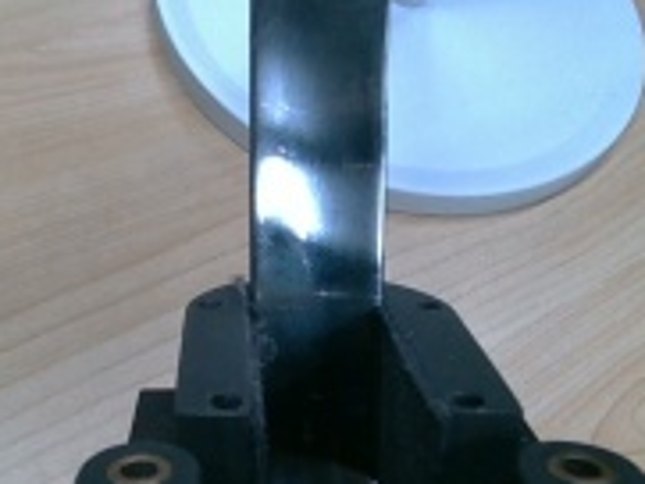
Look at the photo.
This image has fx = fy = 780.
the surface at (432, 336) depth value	9 centimetres
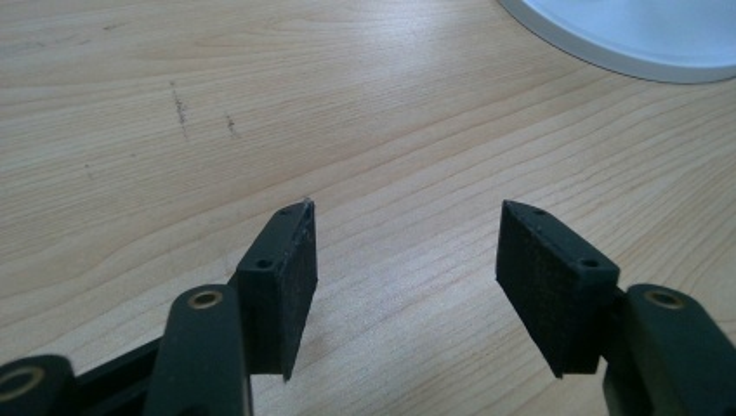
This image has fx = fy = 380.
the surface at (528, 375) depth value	14 centimetres
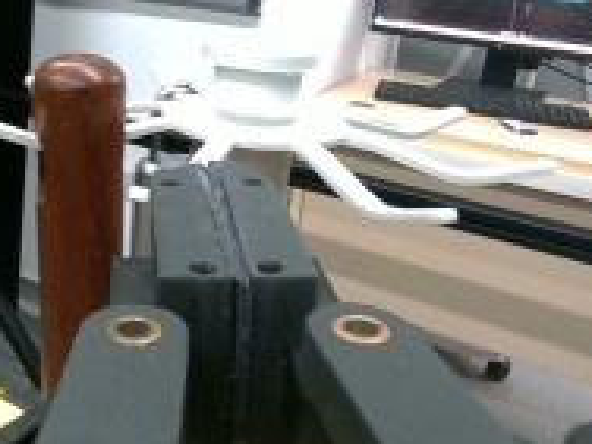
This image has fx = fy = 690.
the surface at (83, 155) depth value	15 centimetres
